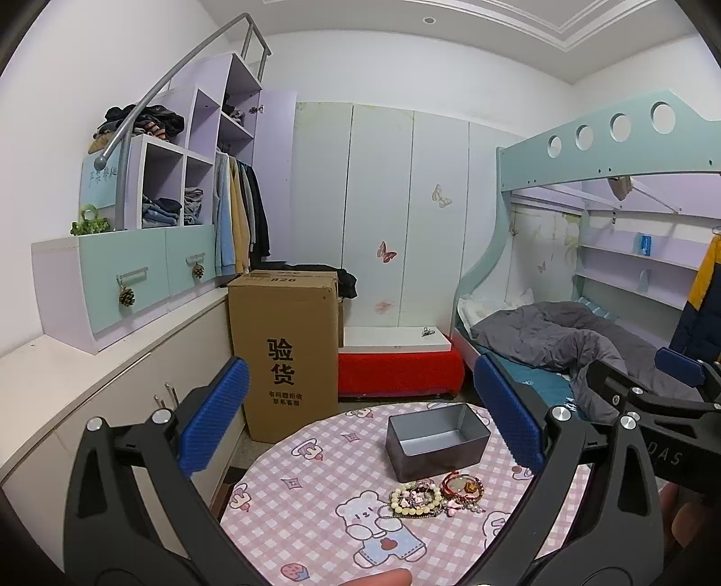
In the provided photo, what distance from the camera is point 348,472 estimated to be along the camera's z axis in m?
0.34

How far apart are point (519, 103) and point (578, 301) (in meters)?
1.63

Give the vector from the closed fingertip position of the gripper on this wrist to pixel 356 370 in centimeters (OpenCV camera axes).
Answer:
(-3.3, 46.7, 133.1)

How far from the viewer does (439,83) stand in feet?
4.92

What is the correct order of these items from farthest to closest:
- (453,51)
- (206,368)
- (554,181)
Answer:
(453,51) → (554,181) → (206,368)

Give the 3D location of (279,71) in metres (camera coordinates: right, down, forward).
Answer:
(-0.555, -1.382, 1.418)

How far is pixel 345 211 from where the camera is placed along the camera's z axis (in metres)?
1.65

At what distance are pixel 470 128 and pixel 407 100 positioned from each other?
461mm

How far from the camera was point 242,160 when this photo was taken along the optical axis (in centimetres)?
144.6

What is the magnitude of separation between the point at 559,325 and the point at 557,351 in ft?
1.00

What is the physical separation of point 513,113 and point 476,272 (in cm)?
123.5

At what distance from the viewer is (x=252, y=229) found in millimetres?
1331

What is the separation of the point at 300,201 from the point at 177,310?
1.03 meters

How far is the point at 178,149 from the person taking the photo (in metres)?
0.74

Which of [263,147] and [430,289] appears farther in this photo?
[430,289]

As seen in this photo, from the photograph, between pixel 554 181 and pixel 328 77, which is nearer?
pixel 554 181

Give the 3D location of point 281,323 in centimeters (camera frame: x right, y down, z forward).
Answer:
(-31.0, 17.2, 103.5)

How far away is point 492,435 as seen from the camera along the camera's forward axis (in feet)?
1.34

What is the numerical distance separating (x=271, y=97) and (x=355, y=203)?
34.45 inches

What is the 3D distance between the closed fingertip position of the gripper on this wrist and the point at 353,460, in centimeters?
35.0

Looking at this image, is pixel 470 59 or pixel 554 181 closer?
pixel 554 181

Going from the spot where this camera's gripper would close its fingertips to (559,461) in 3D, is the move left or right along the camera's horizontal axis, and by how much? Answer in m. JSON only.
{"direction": "right", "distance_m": 0.048}

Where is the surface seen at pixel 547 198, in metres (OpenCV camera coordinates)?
(1.336, -0.580, 1.624)

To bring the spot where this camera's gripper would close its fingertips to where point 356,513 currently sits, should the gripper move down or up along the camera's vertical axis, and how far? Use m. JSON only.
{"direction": "down", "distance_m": 0.273}

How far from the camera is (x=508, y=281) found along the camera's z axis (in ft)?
5.83

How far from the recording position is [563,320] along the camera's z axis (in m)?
1.34

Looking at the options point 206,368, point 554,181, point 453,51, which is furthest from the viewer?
point 453,51
